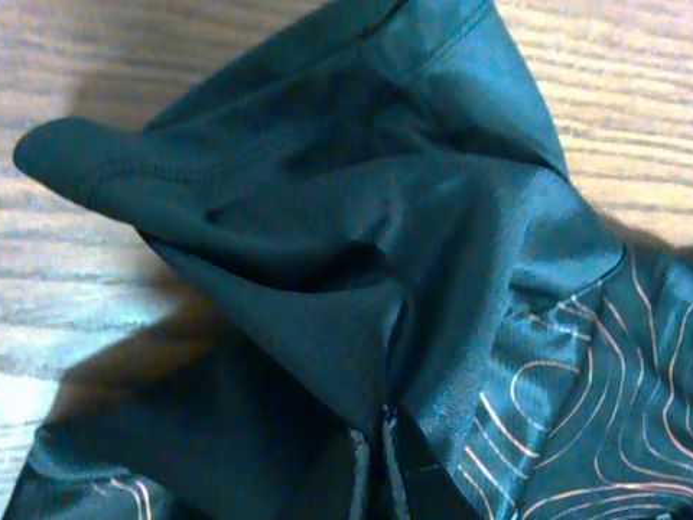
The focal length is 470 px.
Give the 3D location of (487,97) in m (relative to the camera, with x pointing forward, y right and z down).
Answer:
(0.159, 0.049, -0.056)

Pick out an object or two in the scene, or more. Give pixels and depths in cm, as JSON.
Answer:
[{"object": "bunched dark fabric", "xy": [347, 217], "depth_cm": 15.0}]

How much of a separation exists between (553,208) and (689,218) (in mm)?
82

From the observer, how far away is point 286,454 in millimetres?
147

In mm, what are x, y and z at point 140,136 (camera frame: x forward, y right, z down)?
(139, -59, -36)

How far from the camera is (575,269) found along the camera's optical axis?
17.7cm

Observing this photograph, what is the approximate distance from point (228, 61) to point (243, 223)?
1.93 inches

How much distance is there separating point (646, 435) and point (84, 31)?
0.864 ft

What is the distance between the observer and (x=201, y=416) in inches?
5.88

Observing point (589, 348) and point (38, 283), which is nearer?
point (38, 283)

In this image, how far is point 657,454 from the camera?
0.677ft

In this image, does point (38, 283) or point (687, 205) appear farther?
point (687, 205)

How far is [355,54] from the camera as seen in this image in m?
0.147

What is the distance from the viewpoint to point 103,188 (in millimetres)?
134

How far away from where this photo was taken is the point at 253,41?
0.145 m

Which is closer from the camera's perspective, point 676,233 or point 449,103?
point 449,103

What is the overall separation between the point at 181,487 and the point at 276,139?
0.363 ft

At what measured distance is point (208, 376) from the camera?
0.498 feet
